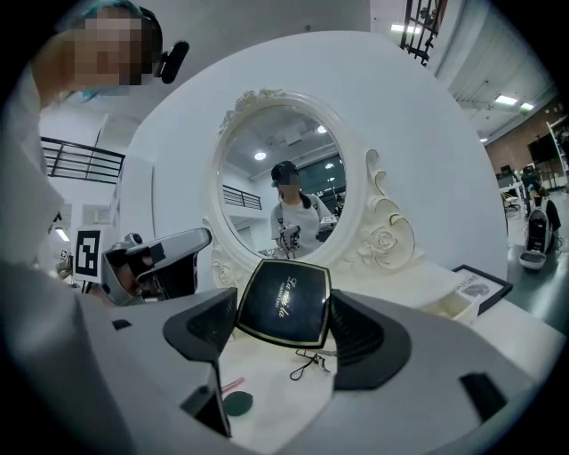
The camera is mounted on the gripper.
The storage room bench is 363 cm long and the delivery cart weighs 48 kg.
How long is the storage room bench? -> The storage room bench is 363 cm long.
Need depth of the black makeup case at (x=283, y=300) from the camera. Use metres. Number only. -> 0.098
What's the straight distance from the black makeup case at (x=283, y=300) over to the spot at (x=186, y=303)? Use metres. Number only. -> 0.069
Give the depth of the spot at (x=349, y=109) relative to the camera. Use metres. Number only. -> 0.313
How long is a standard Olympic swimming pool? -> 50 metres
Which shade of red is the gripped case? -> Black
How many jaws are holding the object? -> Two jaws
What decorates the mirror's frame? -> Carved flowers and scrolls
